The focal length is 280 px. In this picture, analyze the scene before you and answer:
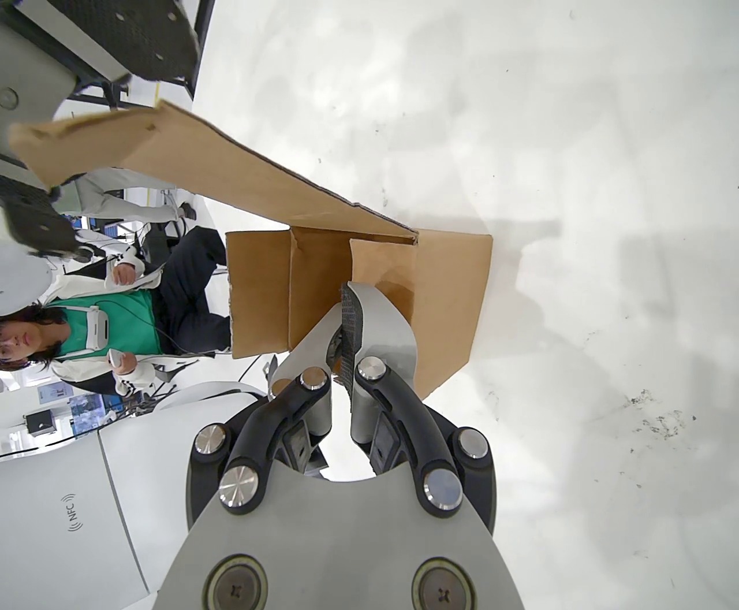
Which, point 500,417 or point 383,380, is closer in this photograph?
point 383,380

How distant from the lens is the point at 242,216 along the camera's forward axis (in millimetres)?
371

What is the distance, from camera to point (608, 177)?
11.1 centimetres

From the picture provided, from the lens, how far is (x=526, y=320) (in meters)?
0.148

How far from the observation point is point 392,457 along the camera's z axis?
7.3 cm

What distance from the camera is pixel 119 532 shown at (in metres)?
0.281

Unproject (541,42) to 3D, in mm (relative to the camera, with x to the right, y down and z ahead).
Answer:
(97, -129, 117)

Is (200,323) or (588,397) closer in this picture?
(588,397)

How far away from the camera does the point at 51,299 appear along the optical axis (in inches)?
37.05

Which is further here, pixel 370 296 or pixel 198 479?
pixel 370 296

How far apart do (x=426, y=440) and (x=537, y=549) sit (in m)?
0.185

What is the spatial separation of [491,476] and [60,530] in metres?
0.411

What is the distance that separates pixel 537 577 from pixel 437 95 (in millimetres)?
311

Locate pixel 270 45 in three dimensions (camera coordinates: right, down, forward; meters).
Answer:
(-0.074, -0.267, 0.267)

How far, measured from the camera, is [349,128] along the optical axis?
0.216 m

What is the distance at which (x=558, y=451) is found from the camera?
14.6 centimetres

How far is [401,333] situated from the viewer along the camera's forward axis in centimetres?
9.0

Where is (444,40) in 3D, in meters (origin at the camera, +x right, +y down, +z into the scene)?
(0.060, -0.159, 0.150)

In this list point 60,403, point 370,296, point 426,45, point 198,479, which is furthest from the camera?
point 60,403

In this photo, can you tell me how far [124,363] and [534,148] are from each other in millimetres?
1254

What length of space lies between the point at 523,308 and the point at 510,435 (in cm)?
8.0

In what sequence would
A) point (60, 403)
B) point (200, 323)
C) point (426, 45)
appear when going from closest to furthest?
point (426, 45)
point (200, 323)
point (60, 403)

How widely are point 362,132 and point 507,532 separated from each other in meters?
0.301
